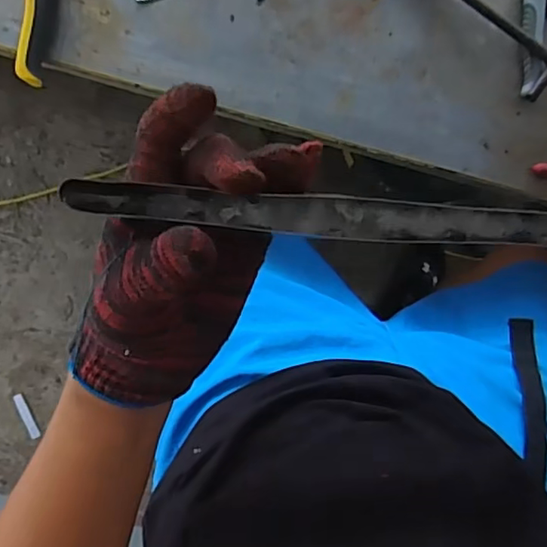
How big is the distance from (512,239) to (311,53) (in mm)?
272

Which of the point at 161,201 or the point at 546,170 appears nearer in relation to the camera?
the point at 161,201

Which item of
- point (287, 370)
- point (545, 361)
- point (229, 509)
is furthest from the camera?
point (545, 361)

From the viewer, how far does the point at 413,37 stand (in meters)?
0.517

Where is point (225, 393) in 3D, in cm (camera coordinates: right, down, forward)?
(-3.9, 10.0, 46.9)

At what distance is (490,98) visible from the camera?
20.46 inches

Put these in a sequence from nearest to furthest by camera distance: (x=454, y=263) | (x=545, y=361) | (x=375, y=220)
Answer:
(x=375, y=220)
(x=545, y=361)
(x=454, y=263)

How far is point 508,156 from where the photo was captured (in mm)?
521

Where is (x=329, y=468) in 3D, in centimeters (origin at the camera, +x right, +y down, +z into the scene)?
(3.8, 13.0, 37.4)

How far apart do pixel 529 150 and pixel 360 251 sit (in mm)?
799

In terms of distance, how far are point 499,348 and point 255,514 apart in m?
0.320

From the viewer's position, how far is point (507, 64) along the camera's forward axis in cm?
52.1

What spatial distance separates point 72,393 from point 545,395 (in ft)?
1.361

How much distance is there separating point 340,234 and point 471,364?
0.936 ft

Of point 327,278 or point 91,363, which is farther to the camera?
point 327,278

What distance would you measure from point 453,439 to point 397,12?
1.242 ft

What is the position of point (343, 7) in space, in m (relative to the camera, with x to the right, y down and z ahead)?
(0.065, -0.241, 0.515)

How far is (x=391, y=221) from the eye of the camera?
320mm

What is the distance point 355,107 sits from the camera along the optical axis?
20.27 inches

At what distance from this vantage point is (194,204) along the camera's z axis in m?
0.291

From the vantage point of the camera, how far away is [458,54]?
1.706 ft

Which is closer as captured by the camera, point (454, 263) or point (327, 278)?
point (327, 278)

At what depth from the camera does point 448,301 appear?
606mm
